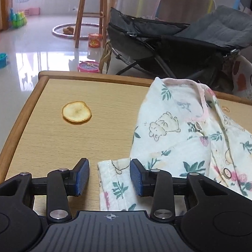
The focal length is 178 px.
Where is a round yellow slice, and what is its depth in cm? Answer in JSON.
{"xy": [76, 112], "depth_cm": 23.4}
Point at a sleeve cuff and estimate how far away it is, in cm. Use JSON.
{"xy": [114, 184], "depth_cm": 15.6}
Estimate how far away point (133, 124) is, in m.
0.236
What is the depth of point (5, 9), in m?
1.910
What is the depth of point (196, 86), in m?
0.279
